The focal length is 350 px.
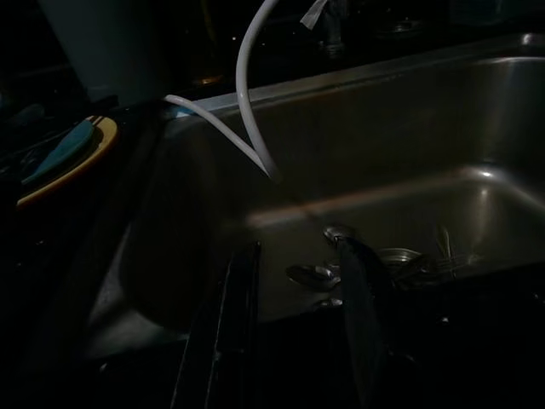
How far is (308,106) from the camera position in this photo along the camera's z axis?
480 mm

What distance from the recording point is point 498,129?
49.5cm

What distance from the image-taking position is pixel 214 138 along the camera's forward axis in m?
0.466

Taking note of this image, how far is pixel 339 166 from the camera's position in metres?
0.532

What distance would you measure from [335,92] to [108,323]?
0.398 meters

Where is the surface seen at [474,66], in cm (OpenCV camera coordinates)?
(27.8, -17.8, 47.4)

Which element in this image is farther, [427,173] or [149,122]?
[427,173]

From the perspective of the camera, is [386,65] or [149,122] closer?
[149,122]

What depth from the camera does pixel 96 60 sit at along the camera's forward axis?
41.0cm

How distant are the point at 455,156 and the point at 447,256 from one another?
0.567ft

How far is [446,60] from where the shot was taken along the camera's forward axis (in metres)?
0.480

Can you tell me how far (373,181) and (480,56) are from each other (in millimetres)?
224

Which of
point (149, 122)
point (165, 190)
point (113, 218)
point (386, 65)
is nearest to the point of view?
point (113, 218)

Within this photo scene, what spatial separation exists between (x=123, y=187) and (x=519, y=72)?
0.510 m

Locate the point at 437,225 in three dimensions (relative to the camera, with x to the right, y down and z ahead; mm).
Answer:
(240, 44, 503)

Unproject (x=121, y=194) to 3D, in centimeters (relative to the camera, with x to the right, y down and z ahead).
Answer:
(-12.9, -0.1, 29.1)

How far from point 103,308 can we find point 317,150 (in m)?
0.376

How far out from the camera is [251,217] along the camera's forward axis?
532 mm

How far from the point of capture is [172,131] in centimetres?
44.4

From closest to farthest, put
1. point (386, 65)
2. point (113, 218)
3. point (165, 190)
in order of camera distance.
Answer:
point (113, 218), point (165, 190), point (386, 65)

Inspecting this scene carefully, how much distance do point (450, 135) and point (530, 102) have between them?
10.4cm

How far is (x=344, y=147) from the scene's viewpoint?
51.8 cm

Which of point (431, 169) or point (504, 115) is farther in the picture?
point (431, 169)
